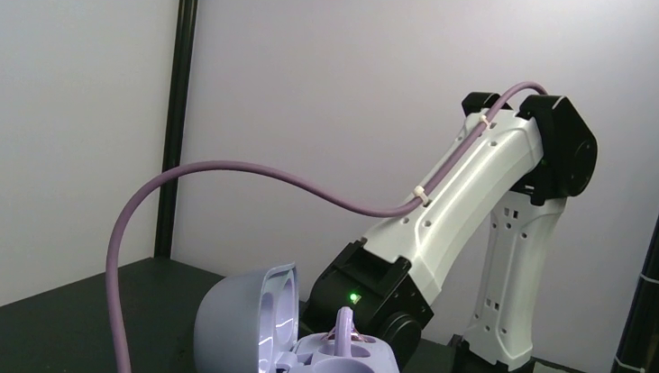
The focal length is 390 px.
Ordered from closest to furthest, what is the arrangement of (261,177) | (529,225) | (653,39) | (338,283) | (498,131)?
(338,283) → (498,131) → (529,225) → (653,39) → (261,177)

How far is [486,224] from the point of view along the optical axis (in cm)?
75.5

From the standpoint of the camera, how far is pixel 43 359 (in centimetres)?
53.7

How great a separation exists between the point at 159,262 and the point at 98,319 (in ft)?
0.90

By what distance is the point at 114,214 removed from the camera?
0.85 metres

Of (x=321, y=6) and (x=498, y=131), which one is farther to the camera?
(x=321, y=6)

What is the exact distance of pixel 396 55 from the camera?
0.79m

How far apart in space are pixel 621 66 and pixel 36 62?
97.9cm

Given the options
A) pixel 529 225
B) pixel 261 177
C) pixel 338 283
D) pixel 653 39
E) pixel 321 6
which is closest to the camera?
pixel 338 283

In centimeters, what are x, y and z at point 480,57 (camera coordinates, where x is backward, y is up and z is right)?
(-73.6, 24.5, 28.5)

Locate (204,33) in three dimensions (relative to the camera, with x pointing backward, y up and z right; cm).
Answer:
(-93.0, 35.9, -29.4)

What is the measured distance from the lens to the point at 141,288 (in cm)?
78.4

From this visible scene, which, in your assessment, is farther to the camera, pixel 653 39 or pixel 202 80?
pixel 202 80

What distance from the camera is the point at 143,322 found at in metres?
0.66

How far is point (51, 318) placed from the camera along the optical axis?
0.64 meters

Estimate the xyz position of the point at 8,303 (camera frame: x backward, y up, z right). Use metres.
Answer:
(-0.680, -0.201, -0.552)

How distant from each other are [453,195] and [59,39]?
2.330 feet

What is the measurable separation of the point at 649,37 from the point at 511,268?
1.775 feet

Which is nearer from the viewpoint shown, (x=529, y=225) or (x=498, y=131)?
(x=498, y=131)

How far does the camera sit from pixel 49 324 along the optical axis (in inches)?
24.24

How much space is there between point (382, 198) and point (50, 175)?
2.026 ft

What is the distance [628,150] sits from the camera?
665mm

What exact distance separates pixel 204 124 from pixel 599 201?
84.6cm
